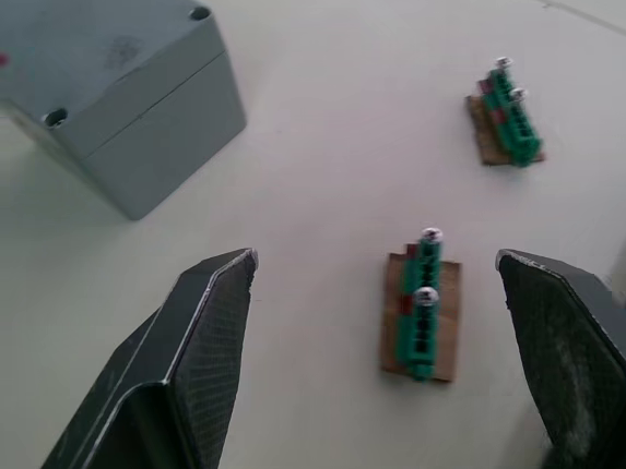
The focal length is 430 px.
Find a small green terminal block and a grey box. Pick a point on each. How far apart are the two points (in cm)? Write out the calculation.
Small green terminal block: pixel (518, 137), depth ~ 16.8 cm
Grey box: pixel (117, 80), depth ~ 13.4 cm
Offset across the image ~ 13.9 cm
Depth offset = 16.8 - 13.4 = 3.4 cm
Distance = sqrt(offset across the image**2 + depth offset**2) = sqrt(13.9**2 + 3.4**2) = 14.3 cm
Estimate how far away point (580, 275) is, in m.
0.077
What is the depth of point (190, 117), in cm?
16.8
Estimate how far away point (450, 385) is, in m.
0.139
